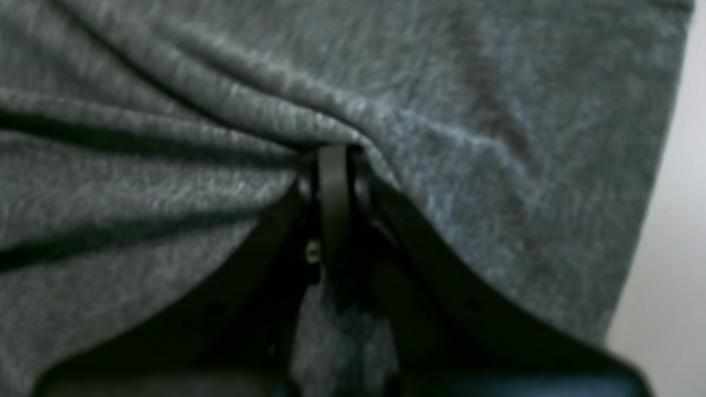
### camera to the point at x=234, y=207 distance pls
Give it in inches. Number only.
4.6

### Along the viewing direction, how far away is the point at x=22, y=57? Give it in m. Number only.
0.123

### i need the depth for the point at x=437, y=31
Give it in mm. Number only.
124

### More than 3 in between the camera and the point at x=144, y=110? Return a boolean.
true

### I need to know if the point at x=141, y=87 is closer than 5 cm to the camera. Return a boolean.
false

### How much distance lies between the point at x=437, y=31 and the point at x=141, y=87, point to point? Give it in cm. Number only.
11.6

